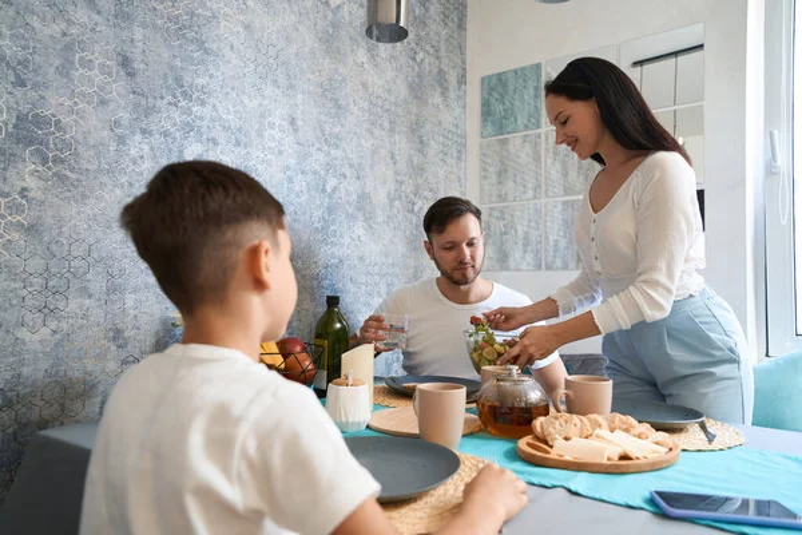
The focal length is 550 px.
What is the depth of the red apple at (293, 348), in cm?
150.0
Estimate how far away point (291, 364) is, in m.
1.473
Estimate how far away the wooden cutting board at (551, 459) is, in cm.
86.7
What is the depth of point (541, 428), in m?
0.976
